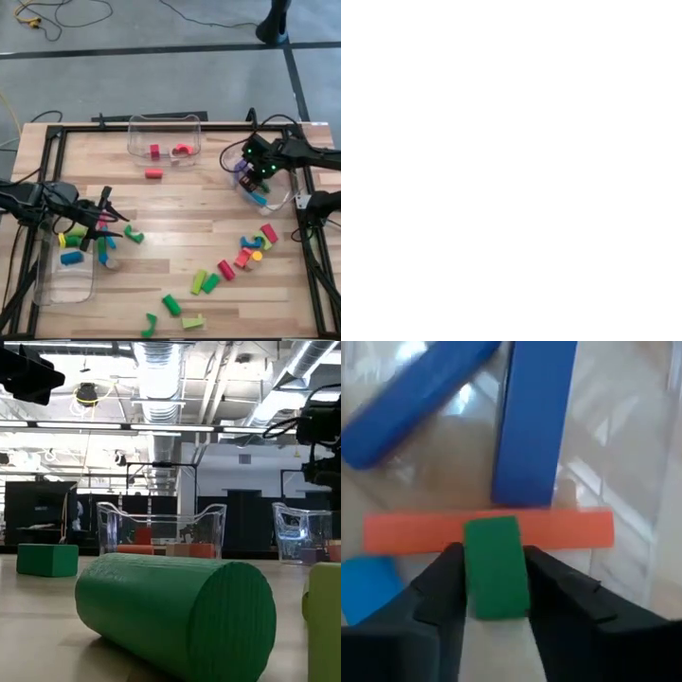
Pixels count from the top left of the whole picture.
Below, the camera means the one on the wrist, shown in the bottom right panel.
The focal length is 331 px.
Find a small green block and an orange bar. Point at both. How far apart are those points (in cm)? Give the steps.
Small green block: at (495, 565), depth: about 8.1 cm
Orange bar: at (566, 530), depth: about 12.2 cm
Offset in the image plane: about 3.1 cm
Depth offset = 12.2 - 8.1 = 4.1 cm
Total distance = sqrt(offset in the image plane^2 + depth offset^2) = sqrt(3.1^2 + 4.1^2) = 5.1 cm
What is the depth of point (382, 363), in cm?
14.0
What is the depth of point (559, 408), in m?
0.13
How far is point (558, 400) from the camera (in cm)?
12.6
